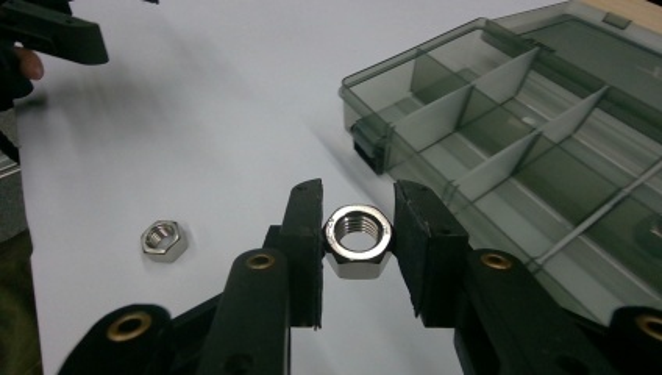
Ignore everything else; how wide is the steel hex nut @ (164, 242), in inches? 0.9
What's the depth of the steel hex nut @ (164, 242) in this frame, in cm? 18.8
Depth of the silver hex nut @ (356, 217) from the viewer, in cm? 9.4
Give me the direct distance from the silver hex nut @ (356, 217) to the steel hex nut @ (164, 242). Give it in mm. 139
